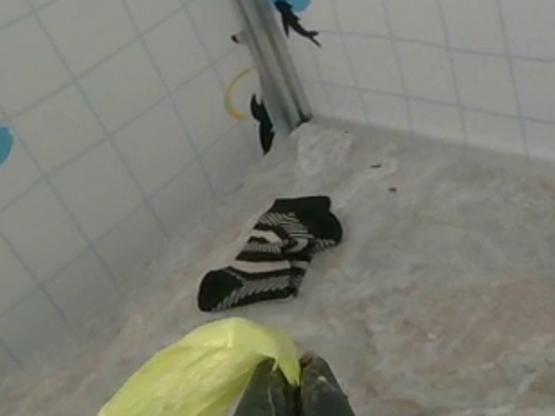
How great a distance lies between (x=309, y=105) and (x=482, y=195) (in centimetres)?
33.3

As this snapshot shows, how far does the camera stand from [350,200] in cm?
75.8

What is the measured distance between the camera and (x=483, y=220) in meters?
0.662

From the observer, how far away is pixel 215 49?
2.852ft

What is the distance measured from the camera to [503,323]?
1.859 feet

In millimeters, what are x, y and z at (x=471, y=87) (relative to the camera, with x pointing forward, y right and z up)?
(728, 202, 126)

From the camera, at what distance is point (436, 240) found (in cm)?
66.5

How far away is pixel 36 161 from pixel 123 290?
0.548ft

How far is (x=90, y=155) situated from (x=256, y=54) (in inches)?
10.08

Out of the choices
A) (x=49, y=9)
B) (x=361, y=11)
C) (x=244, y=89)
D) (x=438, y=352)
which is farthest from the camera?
(x=244, y=89)

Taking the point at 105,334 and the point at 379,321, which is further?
the point at 105,334

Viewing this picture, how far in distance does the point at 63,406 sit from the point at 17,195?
225 millimetres

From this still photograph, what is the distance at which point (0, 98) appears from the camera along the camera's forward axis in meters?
0.707

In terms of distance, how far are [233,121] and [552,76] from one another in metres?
0.416

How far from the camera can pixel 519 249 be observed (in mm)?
619

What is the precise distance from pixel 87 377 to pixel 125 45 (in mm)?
358

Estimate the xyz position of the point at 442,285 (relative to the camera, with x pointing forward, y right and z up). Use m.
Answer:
(0.619, 0.143, -0.066)

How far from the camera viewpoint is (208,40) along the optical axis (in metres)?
0.859

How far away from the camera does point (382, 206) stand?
2.396 ft

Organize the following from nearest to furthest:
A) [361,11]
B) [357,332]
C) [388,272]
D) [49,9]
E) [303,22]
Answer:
[357,332] < [388,272] < [49,9] < [361,11] < [303,22]

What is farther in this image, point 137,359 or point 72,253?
point 72,253

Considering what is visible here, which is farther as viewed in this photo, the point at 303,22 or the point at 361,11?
the point at 303,22

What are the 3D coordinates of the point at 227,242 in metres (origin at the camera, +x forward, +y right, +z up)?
(0.776, -0.054, -0.036)
